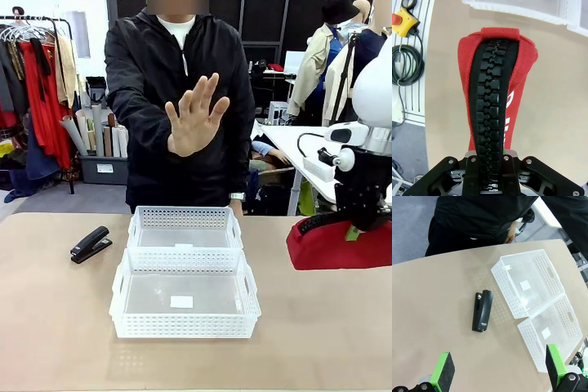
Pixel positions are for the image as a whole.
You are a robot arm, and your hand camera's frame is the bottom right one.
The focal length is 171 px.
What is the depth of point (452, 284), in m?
0.489
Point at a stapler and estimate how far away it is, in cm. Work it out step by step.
Position in the image: (482, 310)
Opposite edges: (479, 332), (485, 290)
Apparent span = √((485 - 479)² + (332 - 290)²) = 42 px
Real span ≈ 11.8 cm
Depth = focal length · real span / apparent span = 171 · 11.8 / 42 = 48.0 cm
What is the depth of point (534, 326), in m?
0.614
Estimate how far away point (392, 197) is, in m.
1.434
